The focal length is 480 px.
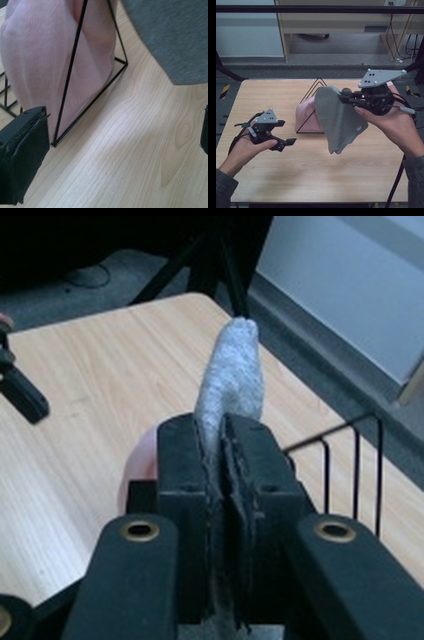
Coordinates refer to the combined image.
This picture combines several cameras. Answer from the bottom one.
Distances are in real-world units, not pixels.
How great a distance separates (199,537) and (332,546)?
0.070 feet

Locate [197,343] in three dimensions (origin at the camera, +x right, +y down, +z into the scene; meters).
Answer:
(-0.022, -0.119, 0.671)

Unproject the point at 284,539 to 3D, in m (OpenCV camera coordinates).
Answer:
(0.011, 0.018, 0.078)

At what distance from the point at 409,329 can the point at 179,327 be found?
1.070m

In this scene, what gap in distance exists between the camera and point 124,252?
79.78 inches

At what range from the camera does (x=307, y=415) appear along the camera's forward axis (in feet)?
2.011

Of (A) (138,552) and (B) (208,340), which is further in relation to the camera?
(B) (208,340)

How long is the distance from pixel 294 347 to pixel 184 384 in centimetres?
123.4

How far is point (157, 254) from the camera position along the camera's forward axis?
1.926m

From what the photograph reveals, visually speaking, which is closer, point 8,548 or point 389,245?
point 8,548

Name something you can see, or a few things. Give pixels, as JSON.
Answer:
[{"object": "cloth", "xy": [230, 384]}]

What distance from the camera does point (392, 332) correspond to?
1.570 meters

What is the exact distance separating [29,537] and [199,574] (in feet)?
1.272

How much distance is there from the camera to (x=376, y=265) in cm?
153.6

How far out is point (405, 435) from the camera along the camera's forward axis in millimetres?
1539

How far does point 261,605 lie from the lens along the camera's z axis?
0.081 metres

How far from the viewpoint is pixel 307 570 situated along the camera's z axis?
0.068 m
